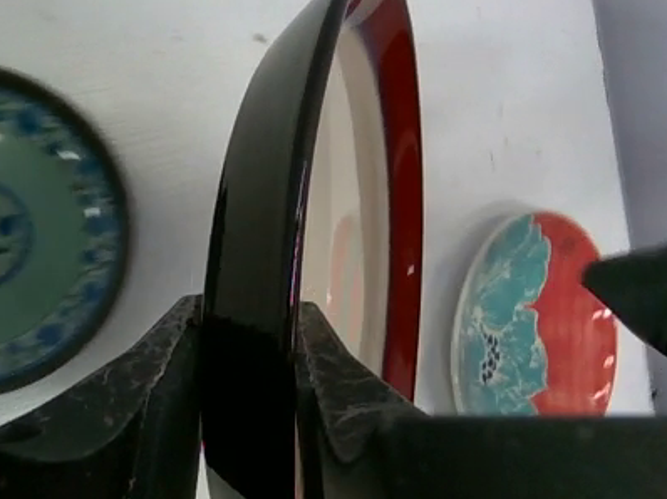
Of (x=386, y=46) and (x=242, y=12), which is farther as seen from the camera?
(x=242, y=12)

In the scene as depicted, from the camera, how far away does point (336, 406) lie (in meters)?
0.09

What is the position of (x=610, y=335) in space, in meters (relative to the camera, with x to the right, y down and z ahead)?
(0.242, 0.076, 0.601)

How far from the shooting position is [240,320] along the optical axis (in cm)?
12.0

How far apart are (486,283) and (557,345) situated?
4.37 inches

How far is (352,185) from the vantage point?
242 mm

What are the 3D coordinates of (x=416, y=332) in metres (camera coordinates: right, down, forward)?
(0.036, 0.037, 0.296)

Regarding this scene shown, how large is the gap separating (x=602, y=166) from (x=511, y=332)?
212 millimetres

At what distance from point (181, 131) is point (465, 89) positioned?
0.25 metres

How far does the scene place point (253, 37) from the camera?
393 millimetres

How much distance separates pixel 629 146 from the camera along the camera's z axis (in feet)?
2.32

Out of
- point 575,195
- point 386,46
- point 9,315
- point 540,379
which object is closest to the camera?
point 386,46

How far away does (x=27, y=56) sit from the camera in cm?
31.0

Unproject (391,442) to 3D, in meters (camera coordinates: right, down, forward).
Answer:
(0.003, 0.012, 0.040)

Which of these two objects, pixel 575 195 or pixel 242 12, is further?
pixel 575 195

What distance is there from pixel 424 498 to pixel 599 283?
32.0 cm

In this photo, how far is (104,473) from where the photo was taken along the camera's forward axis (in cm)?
6.3

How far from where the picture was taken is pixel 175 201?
1.185ft

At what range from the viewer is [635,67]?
2.233ft

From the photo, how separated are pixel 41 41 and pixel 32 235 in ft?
0.32

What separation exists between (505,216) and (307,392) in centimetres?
47.7

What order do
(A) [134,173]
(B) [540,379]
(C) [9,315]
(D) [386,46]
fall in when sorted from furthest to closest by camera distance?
(B) [540,379] → (A) [134,173] → (C) [9,315] → (D) [386,46]

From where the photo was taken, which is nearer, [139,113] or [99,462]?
[99,462]
